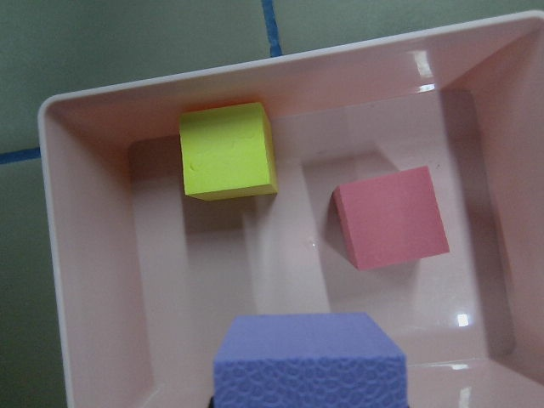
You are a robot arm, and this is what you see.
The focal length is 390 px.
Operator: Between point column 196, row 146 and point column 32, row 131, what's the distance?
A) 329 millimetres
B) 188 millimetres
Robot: B)
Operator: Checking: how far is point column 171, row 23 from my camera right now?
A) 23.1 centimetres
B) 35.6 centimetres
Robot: B)
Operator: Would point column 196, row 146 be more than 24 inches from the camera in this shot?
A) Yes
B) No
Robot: B)
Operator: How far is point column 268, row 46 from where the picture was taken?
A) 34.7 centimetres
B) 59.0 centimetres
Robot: A)
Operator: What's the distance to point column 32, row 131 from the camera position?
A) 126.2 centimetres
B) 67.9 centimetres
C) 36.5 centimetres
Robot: C)
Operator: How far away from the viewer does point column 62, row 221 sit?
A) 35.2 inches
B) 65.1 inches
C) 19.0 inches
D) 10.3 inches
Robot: D)
